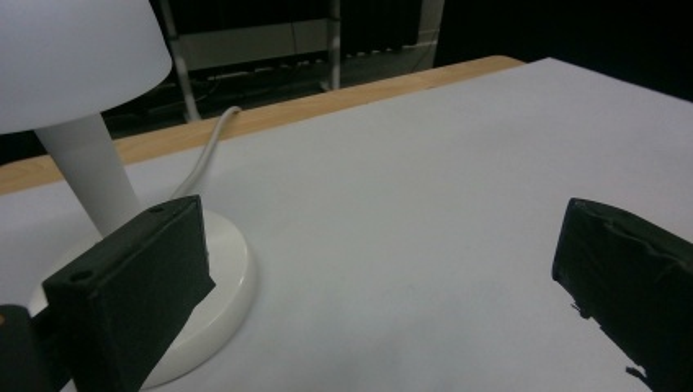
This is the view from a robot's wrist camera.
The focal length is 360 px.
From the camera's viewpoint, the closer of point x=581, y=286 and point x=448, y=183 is point x=581, y=286.
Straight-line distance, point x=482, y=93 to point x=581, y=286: 46.0 cm.
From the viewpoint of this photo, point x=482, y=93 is 48.8 cm away.
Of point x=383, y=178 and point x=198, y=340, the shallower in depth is point x=198, y=340.
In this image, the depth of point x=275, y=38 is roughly 163.1 cm.
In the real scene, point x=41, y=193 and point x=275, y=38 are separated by 151.5 cm, point to point.
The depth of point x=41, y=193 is 30.3 cm.
